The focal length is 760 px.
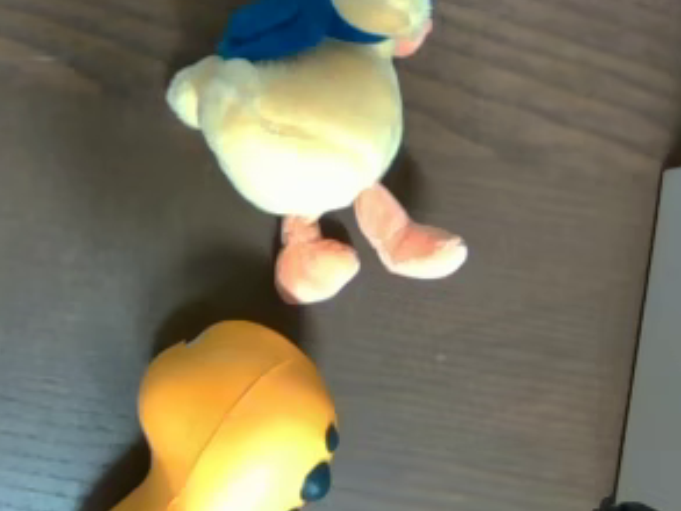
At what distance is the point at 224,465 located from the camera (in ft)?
0.723

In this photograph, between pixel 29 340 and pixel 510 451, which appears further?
pixel 510 451

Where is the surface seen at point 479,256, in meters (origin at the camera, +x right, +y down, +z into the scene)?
(0.055, 0.001, 0.319)

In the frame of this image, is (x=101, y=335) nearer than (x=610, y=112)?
Yes

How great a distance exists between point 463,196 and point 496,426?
9.4 cm

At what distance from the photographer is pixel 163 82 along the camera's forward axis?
0.288 m

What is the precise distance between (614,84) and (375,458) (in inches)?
7.33

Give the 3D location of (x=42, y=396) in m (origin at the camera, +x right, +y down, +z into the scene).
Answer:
(-0.111, 0.053, 0.269)

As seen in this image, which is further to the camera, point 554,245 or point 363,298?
point 554,245

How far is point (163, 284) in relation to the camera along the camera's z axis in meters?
0.283

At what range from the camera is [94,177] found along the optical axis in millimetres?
278

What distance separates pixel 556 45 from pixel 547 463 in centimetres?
17.3

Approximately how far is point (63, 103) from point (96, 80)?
1.5 cm

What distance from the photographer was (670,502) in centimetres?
30.1

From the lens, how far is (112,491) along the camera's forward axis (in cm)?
27.4

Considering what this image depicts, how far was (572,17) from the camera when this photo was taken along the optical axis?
1.101 feet

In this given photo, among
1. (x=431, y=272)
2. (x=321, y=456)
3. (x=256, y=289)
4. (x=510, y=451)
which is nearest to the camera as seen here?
(x=321, y=456)

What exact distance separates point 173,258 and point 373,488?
0.120 meters

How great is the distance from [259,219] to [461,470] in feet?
0.425

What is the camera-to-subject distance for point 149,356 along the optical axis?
0.920ft

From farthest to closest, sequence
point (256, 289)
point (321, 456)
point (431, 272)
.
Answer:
1. point (256, 289)
2. point (431, 272)
3. point (321, 456)

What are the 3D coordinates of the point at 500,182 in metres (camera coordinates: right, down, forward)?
(0.064, -0.030, 0.323)

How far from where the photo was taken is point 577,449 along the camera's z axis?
32.6 cm
